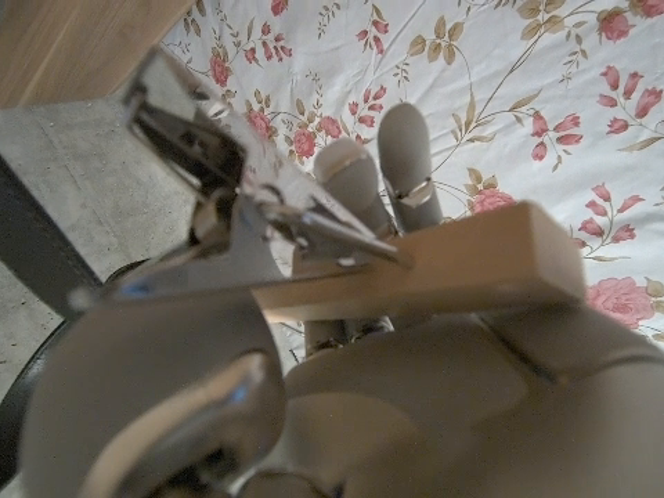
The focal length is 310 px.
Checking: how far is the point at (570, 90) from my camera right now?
364 mm
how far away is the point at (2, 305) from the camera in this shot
553 mm
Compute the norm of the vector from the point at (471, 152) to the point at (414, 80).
125 mm
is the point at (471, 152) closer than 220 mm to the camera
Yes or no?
no
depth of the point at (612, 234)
399 mm
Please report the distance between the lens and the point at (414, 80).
444 mm
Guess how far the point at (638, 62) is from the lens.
327 mm
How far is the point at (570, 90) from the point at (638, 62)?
58 mm
